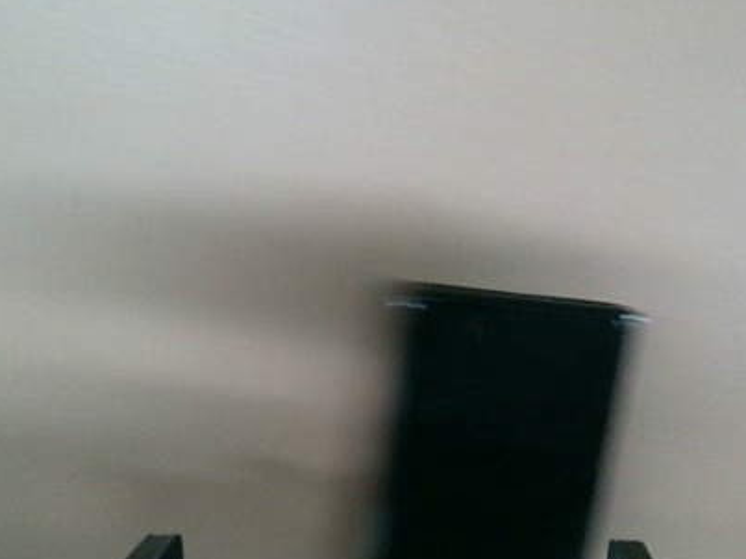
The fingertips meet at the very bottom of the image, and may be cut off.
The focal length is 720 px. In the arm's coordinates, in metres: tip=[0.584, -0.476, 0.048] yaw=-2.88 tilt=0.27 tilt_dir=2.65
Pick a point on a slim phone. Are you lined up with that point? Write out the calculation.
Slim phone: pixel (493, 500)
Where the gripper would land: (379, 476)
Error right in the image: about 0.030 m
Error up in the image: about -0.008 m
Image right, in the arm's axes = (cos(yaw), sin(yaw)) = (cos(-2.88), sin(-2.88)) = (-0.966, -0.259)
Image up, in the arm's axes = (-sin(yaw), cos(yaw)) = (0.259, -0.966)
Move = error right * image right + error up * image up = 0.030 * (-0.966, -0.259) + (-0.008) * (0.259, -0.966) = (-0.031, 0.000) m
Goal = tip + move = (0.584, -0.476) + (-0.031, 0.000) = (0.553, -0.476) m
Length of the move = sqrt((-0.031)^2 + 0.000^2) = 0.031 m
Lined up (within 0.02 m)? 0.031 >= 0.02, so no
